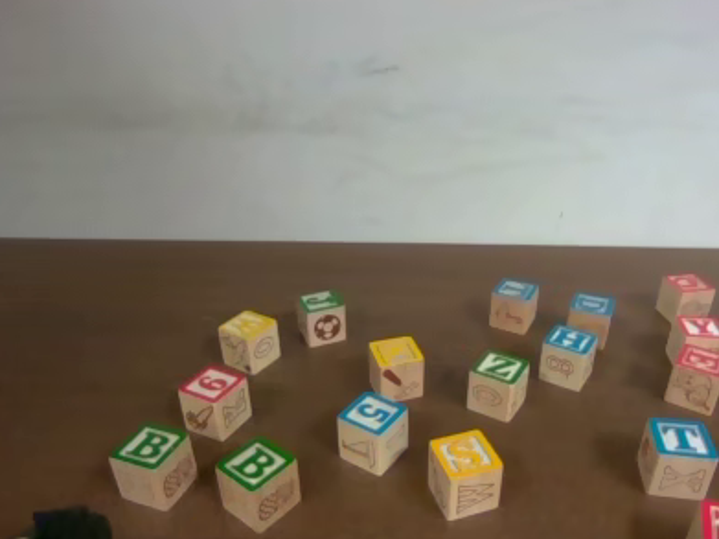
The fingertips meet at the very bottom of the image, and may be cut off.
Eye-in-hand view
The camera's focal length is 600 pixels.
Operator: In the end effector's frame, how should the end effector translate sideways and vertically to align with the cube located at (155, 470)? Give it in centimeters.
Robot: 12.5 cm to the left, then 12.7 cm down.
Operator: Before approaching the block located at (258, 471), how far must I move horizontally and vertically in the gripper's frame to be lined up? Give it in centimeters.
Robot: 7.3 cm to the left, then 12.7 cm down.
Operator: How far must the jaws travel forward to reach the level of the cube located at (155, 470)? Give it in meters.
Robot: 0.167 m.
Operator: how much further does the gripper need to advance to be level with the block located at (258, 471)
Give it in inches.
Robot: 6.5 in.
